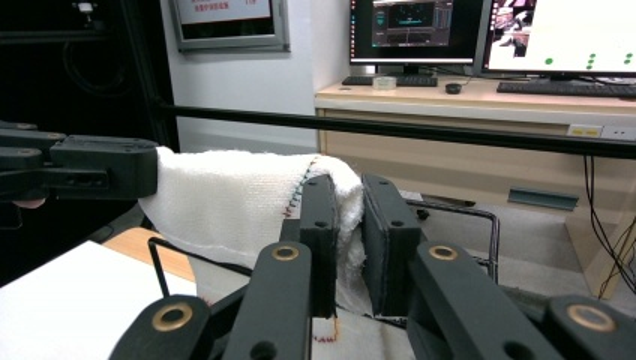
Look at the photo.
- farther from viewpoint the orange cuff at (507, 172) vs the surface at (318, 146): No orange cuff in this image.
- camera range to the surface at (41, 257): 1.54 metres.
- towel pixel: (227, 200)
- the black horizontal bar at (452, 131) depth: 0.95 metres.
